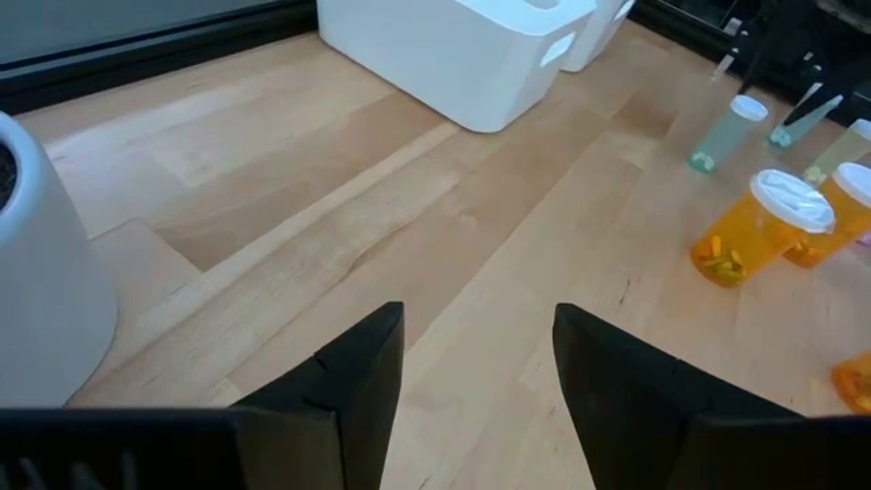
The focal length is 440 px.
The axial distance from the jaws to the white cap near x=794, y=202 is 14.2cm.
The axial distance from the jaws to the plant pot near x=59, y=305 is 2.2cm.
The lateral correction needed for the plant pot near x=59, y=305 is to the left.
